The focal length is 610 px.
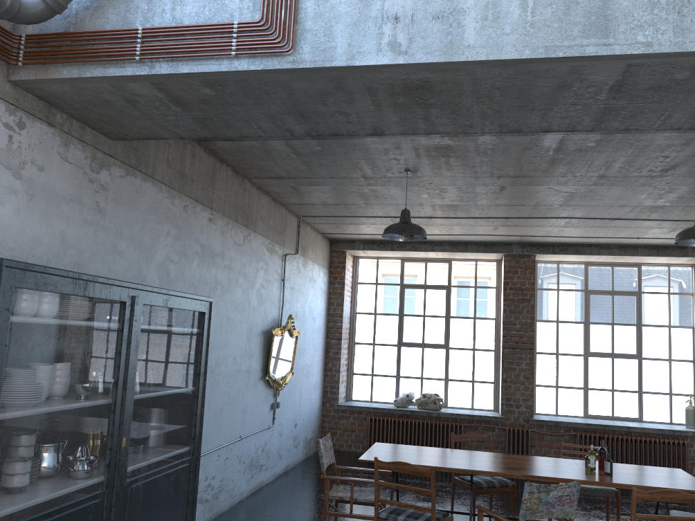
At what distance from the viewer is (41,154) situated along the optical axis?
395 centimetres

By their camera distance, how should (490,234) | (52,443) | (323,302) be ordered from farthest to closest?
(323,302), (490,234), (52,443)

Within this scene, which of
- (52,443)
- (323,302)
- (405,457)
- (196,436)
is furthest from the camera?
(323,302)

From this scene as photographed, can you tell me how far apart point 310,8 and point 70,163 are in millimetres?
2063

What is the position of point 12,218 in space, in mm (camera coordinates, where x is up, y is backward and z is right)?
(251, -3717, -2029)

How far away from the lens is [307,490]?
816 centimetres

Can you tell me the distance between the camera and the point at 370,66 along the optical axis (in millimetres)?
3213

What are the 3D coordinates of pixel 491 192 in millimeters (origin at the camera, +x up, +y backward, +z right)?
(834, -7546, 1775)

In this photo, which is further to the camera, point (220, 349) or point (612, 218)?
point (612, 218)

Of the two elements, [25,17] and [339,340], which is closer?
[25,17]

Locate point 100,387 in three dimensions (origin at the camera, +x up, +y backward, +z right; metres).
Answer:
(-0.76, -3.68, -1.48)

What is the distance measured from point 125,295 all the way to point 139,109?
1.22m

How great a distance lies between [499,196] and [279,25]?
4969 mm

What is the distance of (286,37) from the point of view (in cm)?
328

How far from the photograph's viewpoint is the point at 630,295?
11.3 m

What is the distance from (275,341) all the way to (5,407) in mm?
5452

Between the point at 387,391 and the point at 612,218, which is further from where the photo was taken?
the point at 387,391

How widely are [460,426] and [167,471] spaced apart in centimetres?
730

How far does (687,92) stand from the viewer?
3.32 meters

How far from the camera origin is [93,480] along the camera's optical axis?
3.63 meters

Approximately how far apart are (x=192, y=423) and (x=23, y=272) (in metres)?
2.28

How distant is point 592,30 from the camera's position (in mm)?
2980

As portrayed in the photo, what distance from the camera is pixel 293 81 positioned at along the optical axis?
11.3 ft
